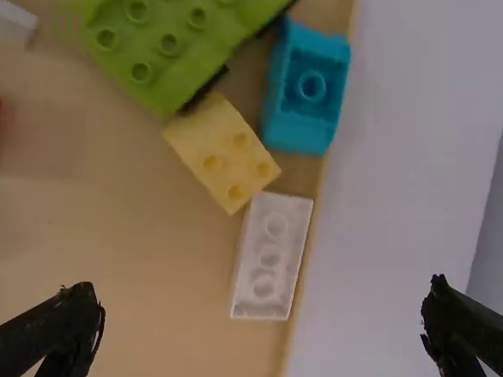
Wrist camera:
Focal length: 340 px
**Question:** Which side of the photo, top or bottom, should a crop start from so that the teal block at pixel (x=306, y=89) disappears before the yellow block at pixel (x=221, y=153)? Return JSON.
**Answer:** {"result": "top"}

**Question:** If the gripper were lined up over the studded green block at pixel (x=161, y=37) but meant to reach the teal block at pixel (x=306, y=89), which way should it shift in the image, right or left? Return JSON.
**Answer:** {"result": "right"}

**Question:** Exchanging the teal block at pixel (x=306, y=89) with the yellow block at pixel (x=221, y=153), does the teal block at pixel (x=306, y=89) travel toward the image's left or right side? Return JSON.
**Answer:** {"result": "left"}

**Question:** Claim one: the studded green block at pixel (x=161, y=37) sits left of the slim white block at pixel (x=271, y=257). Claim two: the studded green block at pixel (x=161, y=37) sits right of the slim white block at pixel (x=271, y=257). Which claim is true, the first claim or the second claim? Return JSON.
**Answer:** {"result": "the first claim"}

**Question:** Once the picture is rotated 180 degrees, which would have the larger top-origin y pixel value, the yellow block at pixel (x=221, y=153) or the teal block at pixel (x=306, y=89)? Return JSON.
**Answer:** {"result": "the teal block"}

